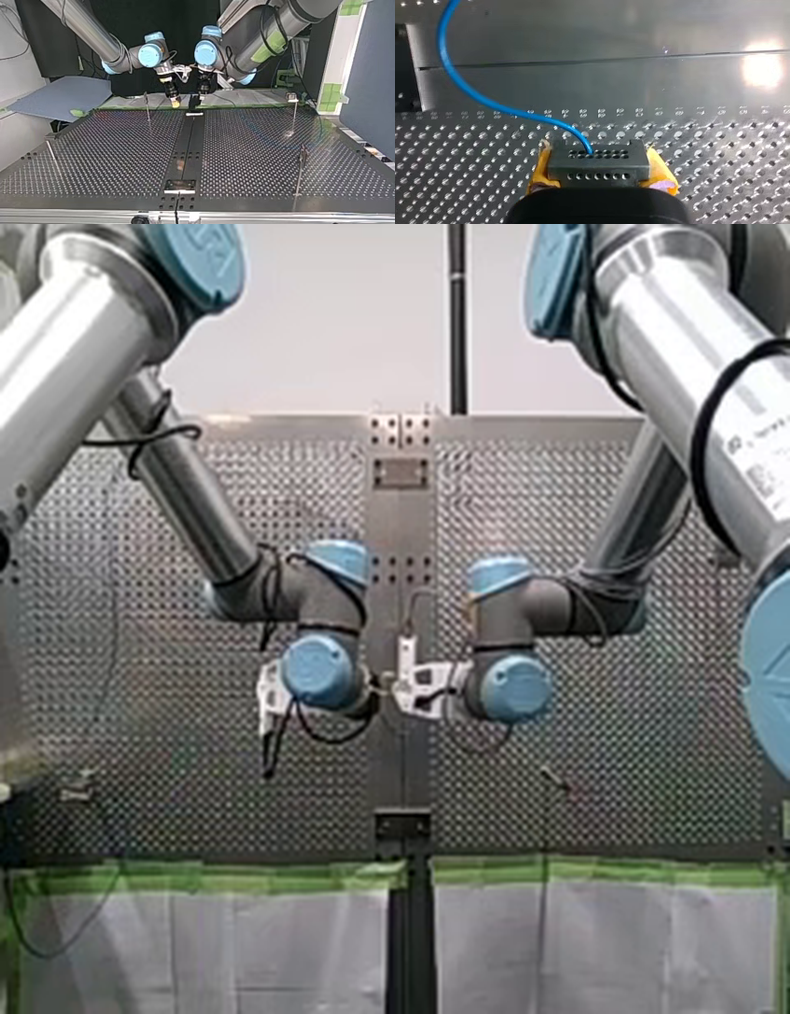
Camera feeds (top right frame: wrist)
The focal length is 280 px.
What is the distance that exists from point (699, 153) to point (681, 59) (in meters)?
0.099

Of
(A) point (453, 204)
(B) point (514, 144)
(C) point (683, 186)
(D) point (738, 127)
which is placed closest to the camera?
(D) point (738, 127)

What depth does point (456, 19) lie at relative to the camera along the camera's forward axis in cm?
30.1

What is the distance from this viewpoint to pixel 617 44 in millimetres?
280

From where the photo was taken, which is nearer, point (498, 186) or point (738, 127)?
point (738, 127)

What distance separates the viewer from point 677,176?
0.301 meters

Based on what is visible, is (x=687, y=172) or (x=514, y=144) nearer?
(x=687, y=172)

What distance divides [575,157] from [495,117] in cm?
22.6

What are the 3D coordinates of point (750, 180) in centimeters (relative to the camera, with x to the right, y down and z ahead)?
(16.3, 6.3, 29.2)

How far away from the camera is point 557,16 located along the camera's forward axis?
283 millimetres

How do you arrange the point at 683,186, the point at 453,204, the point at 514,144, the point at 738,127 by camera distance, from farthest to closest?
the point at 453,204 > the point at 514,144 > the point at 683,186 > the point at 738,127

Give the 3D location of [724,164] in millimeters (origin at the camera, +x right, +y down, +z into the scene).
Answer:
(135, 46, 291)

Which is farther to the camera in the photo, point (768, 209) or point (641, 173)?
point (768, 209)

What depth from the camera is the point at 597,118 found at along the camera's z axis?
0.301m

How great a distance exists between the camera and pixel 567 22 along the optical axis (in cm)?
28.3

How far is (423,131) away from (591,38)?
23.2cm

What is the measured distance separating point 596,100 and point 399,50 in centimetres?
23.0

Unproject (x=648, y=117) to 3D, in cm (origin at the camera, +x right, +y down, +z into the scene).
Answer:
(5.7, -0.3, 29.2)

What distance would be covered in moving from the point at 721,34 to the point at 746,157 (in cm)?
12.5

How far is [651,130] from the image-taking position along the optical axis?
294 millimetres

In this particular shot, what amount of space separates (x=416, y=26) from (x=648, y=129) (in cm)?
27.8

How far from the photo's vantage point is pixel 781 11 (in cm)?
25.1

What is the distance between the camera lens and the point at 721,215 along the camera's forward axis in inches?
11.94
